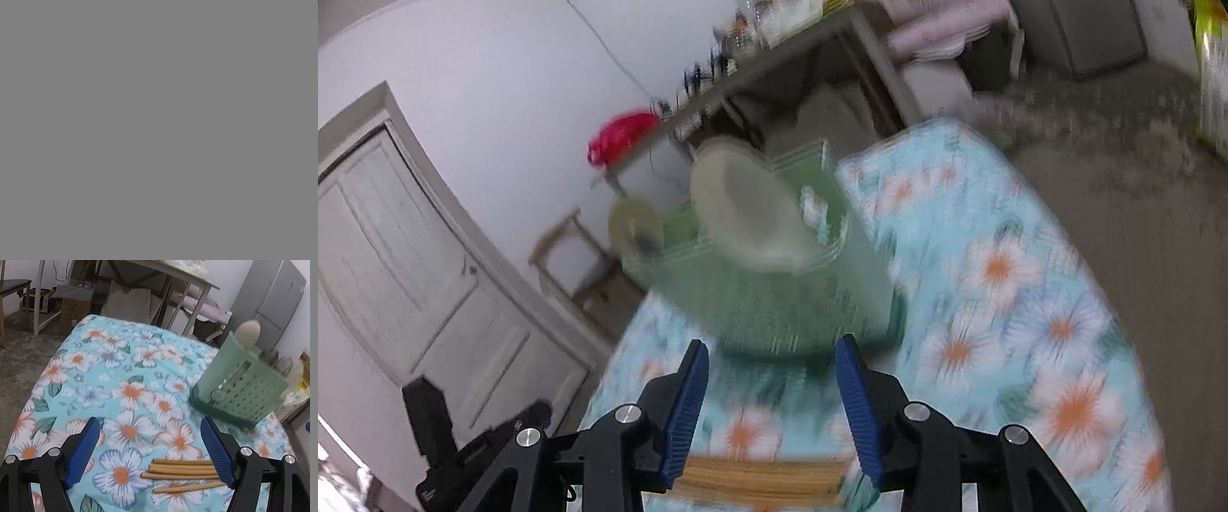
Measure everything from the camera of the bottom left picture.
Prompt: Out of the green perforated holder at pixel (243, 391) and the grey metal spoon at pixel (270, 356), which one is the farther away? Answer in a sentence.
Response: Out of the green perforated holder at pixel (243, 391) and the grey metal spoon at pixel (270, 356), the one further from the camera is the green perforated holder.

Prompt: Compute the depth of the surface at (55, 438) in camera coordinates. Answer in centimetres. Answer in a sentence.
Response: The surface at (55, 438) lies at roughly 16.2 cm from the camera.

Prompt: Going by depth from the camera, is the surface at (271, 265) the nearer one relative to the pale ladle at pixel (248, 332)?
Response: no

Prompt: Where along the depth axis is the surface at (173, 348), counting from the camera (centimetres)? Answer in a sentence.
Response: The surface at (173, 348) lies at roughly 40.3 cm from the camera.

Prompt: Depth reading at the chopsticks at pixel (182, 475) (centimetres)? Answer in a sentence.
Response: The chopsticks at pixel (182, 475) sits 18.8 cm from the camera.

